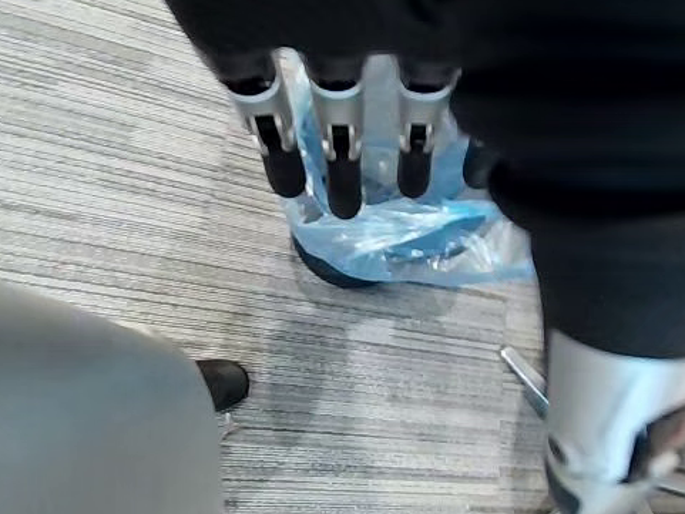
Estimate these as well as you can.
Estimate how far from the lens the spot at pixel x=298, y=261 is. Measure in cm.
57.8 centimeters
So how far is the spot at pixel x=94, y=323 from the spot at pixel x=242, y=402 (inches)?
16.7 inches
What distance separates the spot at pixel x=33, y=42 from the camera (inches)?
22.5 inches
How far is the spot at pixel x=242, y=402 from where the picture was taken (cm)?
52.4 centimeters
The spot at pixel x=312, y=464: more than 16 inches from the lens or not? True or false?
True
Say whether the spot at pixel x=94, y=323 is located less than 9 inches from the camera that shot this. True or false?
True
